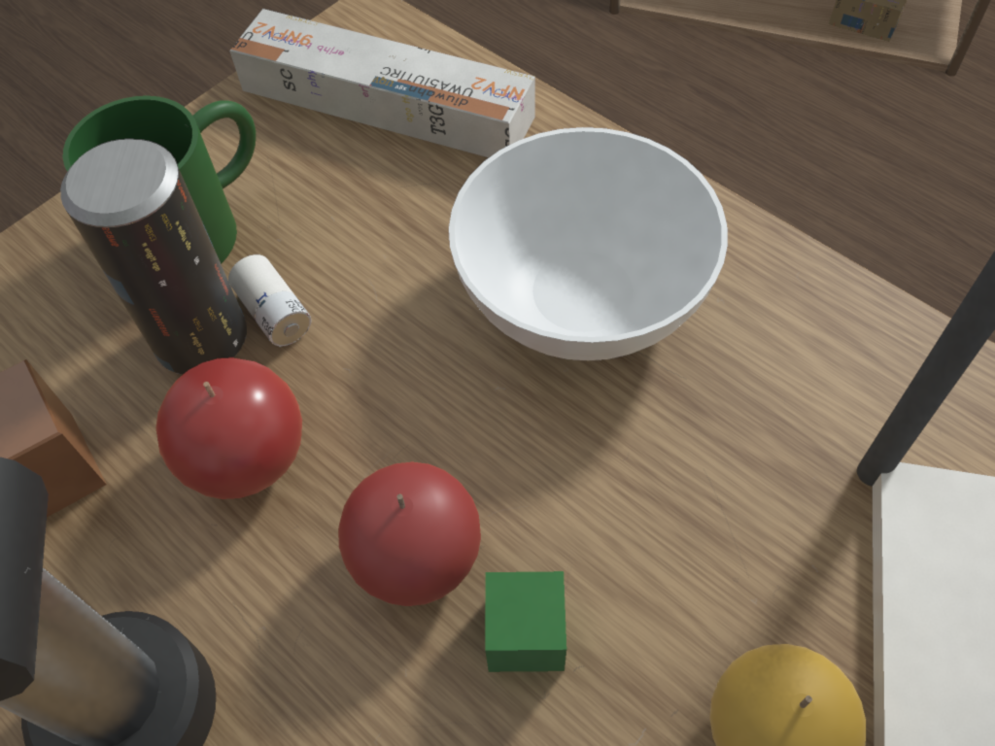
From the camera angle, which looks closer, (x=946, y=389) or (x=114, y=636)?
(x=114, y=636)

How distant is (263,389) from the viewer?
465mm

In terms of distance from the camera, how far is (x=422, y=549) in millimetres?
422

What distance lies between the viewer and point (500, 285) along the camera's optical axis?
550mm

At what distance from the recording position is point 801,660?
0.395 meters

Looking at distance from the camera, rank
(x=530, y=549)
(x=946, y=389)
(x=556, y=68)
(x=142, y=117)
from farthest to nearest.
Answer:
(x=556, y=68)
(x=142, y=117)
(x=530, y=549)
(x=946, y=389)

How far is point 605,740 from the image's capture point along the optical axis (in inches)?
16.95

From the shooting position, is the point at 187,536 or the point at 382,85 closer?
the point at 187,536

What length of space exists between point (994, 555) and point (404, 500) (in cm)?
27.7

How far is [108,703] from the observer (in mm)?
374

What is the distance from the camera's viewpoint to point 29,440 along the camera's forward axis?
1.489 ft

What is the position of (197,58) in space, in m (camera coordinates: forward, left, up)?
(2.034, 0.630, 0.660)

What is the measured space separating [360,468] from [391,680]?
111 mm

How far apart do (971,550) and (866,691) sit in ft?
0.277

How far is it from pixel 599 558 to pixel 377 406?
0.475 ft

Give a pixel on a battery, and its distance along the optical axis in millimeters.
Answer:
(269, 300), 533 millimeters

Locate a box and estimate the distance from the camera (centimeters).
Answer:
(385,84), 60.8 centimeters

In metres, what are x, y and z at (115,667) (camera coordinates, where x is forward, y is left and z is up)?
(0.371, 0.147, -0.113)

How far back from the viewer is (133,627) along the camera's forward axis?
1.407 ft
